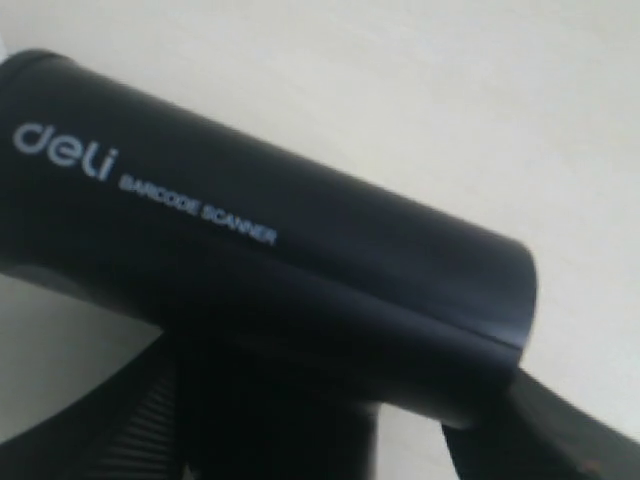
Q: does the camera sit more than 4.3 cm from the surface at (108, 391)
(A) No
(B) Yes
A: B
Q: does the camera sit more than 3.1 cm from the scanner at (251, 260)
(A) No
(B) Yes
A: B
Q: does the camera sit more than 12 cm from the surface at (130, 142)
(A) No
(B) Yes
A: A
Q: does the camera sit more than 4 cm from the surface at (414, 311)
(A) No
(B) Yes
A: B
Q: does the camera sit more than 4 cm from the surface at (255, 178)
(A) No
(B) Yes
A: B
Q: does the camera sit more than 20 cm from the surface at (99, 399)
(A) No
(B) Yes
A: A
